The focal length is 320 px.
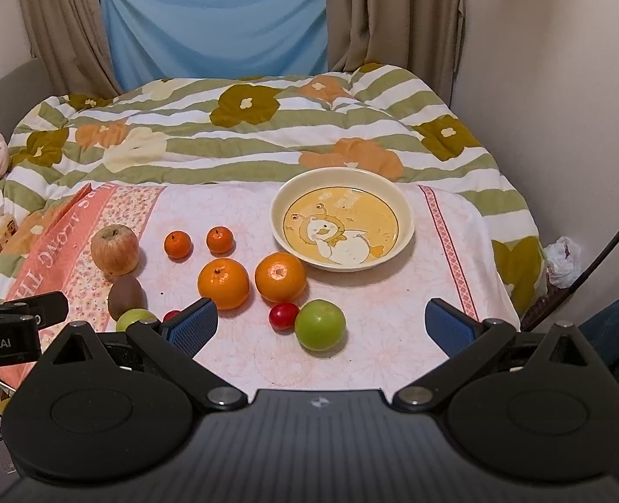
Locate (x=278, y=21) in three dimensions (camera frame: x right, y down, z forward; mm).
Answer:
(-156, -1079, 1251)

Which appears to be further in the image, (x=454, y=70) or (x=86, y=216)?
(x=454, y=70)

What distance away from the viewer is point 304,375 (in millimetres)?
319

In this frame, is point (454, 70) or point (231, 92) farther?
point (454, 70)

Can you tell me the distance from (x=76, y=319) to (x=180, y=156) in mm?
661

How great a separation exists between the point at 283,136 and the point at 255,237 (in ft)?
1.891

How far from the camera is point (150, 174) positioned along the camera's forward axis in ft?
2.834

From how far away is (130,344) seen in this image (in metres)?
0.081

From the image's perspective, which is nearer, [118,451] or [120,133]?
[118,451]

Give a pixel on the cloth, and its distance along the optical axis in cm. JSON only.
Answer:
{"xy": [384, 305], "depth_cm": 37.3}

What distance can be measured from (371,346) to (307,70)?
4.929 feet

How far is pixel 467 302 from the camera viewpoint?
1.204 feet

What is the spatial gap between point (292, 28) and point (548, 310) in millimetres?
1536

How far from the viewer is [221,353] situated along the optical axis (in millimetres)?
334

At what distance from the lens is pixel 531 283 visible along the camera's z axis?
649 millimetres

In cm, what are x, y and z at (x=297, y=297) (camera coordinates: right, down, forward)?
(-1.4, 5.5, 38.2)

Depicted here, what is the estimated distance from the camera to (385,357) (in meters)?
0.330

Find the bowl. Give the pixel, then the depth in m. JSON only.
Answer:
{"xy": [404, 218], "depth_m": 0.437}

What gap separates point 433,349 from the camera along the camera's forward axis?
33.1 cm
